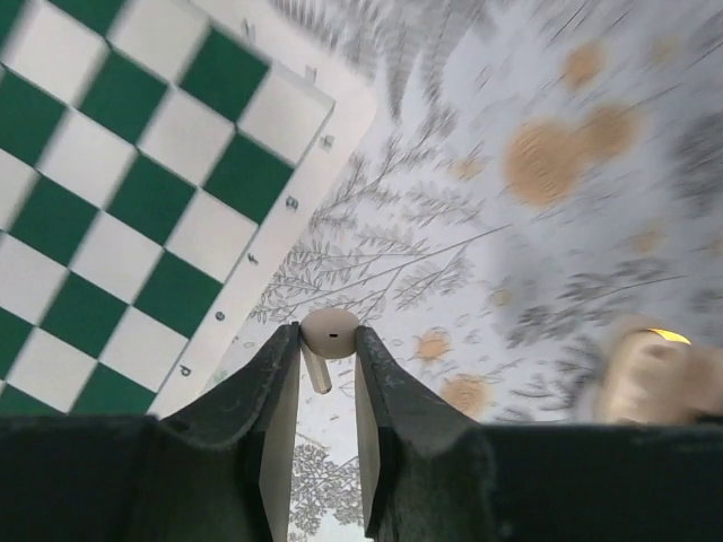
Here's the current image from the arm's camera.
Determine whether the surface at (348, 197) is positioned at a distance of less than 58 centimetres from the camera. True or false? true
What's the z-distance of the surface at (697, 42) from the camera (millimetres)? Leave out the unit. 275
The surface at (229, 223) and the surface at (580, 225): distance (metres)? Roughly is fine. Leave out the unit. 0.20
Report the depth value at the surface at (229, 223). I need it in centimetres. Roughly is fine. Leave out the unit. 26
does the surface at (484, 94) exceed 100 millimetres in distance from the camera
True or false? true
